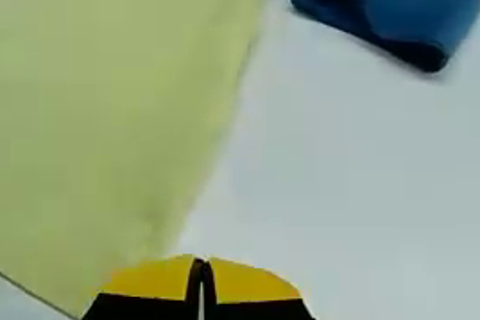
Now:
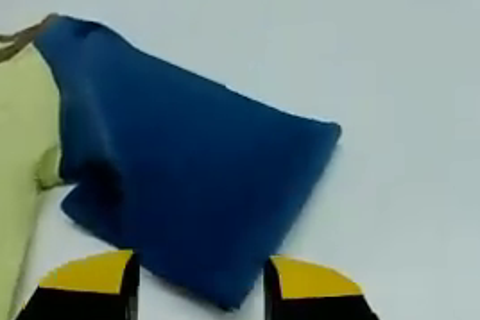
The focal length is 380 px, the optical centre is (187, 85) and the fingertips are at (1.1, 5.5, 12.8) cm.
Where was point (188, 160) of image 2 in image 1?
out of view
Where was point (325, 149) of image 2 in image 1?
[474, 3]
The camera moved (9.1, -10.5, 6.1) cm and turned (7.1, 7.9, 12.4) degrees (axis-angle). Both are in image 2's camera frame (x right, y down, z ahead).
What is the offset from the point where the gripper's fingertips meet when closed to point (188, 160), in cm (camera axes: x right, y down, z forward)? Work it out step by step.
In image 1: out of view, so can't triangulate
Depth ≈ 20.5 cm
Right of the camera = (x - centre x) × depth / focal length = (188 - 187) × 20.5 / 380 = 0.1 cm
Down from the camera = (y - centre y) × depth / focal length = (160 - 85) × 20.5 / 380 = 4.0 cm
From the fingertips = (right, down, depth) - fingertips = (0.1, 4.0, 20.5) - (1.1, 5.5, 12.8) = (-1.0, -1.5, 7.7) cm
Between the fingers? no
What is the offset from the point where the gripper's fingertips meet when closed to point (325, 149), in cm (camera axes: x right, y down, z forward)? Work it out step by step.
In image 1: (474, 3)
Lens distortion: too large to triangulate
Depth ≈ 18.7 cm
Right of the camera ≈ 7.2 cm
Down from the camera ≈ 3.3 cm
From the fingertips = (right, down, depth) - fingertips = (7.2, 3.3, 18.7) - (1.1, 5.5, 12.8) = (6.1, -2.2, 5.9) cm
Between the fingers? no
